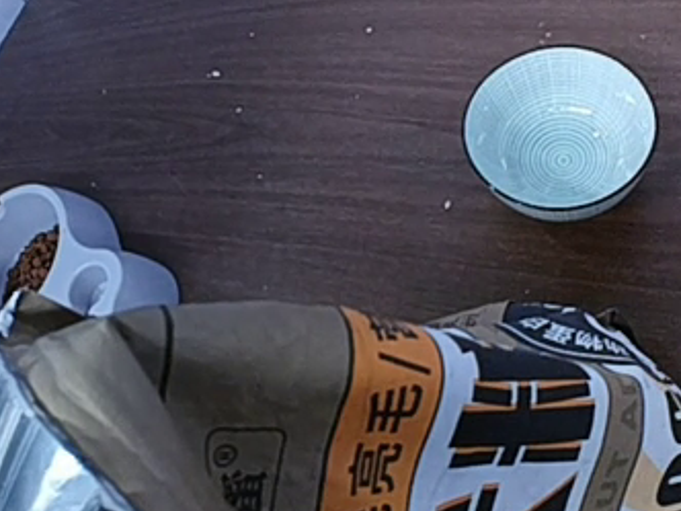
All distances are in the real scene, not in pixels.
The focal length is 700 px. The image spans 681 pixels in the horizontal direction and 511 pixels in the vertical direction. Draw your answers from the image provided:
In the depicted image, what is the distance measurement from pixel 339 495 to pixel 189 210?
0.411m

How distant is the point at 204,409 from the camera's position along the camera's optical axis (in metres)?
0.117

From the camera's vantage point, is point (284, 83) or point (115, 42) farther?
point (115, 42)

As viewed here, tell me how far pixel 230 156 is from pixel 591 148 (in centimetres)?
27.0

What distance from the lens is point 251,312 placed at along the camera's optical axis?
12.8 centimetres

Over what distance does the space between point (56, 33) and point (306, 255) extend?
0.459m

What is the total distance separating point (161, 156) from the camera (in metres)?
0.556

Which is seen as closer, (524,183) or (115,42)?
(524,183)

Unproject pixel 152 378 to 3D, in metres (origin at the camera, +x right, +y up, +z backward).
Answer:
(-0.031, -0.021, -0.112)

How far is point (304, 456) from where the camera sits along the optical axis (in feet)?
0.420

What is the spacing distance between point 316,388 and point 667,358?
290 millimetres

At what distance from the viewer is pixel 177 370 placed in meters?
0.115

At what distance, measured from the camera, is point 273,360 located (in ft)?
0.412

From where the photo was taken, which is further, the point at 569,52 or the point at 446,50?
the point at 446,50

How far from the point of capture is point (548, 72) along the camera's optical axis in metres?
0.400

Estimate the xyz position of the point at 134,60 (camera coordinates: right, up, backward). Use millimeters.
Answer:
(-196, 188, -631)

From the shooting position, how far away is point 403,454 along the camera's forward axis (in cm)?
14.2

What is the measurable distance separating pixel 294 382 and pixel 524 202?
26.1 cm

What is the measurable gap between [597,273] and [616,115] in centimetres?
9.2

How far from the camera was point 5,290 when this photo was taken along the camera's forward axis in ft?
1.791

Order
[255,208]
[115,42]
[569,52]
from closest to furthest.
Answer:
[569,52]
[255,208]
[115,42]

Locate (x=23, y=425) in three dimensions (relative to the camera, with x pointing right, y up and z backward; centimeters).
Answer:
(-6.6, -3.6, -13.2)

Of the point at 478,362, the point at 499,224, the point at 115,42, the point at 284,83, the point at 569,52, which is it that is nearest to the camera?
the point at 478,362
